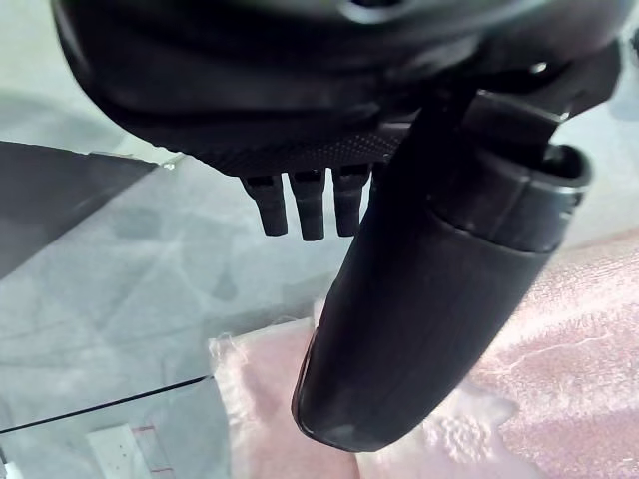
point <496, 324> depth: 2.4 inches
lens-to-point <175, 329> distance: 14.0 inches
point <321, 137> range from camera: 2.6 inches
